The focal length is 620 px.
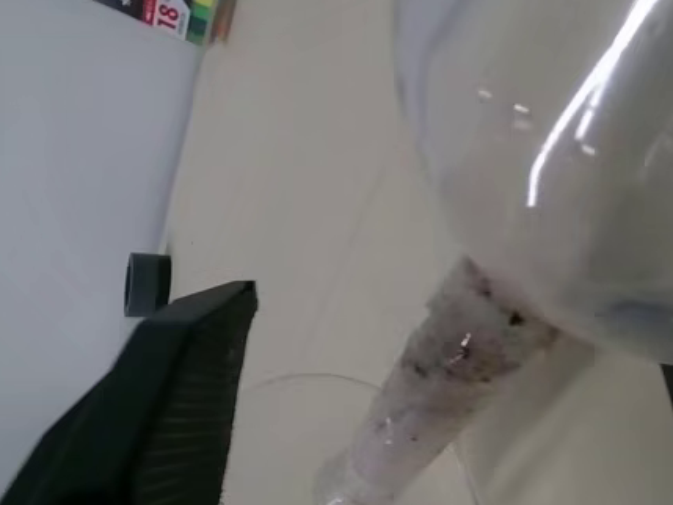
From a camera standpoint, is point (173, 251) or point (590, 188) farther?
point (173, 251)

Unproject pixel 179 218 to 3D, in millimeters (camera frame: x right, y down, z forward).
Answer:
(-148, -32, 601)

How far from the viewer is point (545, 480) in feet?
0.39

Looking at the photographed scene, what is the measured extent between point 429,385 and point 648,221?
4.9 centimetres

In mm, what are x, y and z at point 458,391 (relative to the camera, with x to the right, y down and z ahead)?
(22, 25, 112)

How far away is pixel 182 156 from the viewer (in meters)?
0.62

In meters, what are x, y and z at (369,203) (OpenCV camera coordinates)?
(0.012, -0.017, 0.214)

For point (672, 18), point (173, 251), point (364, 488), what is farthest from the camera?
point (173, 251)

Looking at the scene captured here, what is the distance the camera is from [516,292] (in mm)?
100

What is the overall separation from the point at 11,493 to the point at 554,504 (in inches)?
3.67

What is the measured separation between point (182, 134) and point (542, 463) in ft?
1.89

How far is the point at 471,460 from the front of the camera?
0.468 feet

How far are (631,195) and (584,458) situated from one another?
0.05 meters

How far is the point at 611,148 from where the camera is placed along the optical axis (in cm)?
9.3

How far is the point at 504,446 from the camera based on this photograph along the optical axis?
0.437 feet

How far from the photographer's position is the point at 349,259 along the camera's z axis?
22.5 cm

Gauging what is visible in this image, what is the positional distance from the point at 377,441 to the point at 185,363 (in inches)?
2.93

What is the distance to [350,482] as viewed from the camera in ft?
0.51

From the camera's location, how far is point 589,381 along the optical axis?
0.355 ft

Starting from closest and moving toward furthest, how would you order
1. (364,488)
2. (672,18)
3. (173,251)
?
(672,18) < (364,488) < (173,251)

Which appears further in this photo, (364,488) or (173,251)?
(173,251)

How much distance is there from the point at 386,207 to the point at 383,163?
0.02 metres
